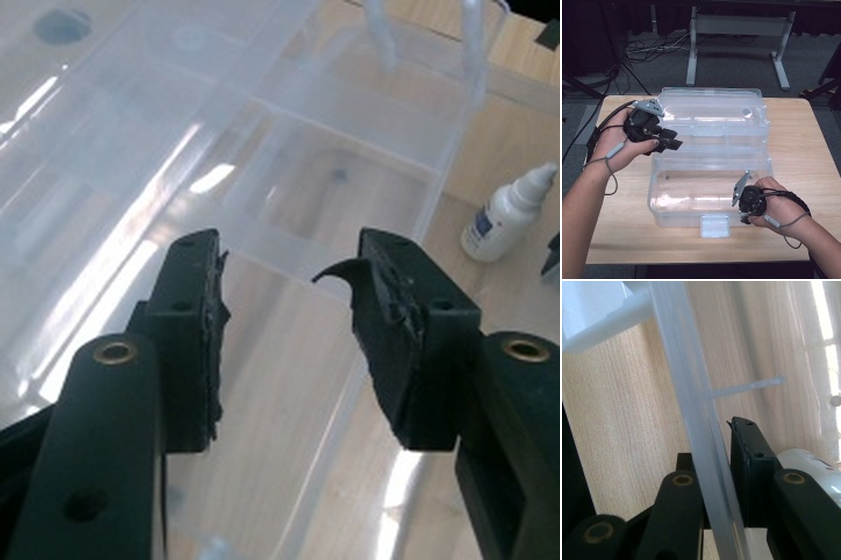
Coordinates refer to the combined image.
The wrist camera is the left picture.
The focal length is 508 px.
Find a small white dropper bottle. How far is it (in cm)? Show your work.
Location: (505, 215)
Edge pixels: (493, 196), (529, 225)
Size in pixels = √((529 − 493)² + (225 − 196)²) = 46 px
Real size ≈ 2.8 cm
Depth = focal length × real size / size in pixels = 508 × 2.8 / 46 = 30.9 cm
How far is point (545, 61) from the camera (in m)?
0.469
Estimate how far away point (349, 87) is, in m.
0.431
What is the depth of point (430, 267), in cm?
9.4
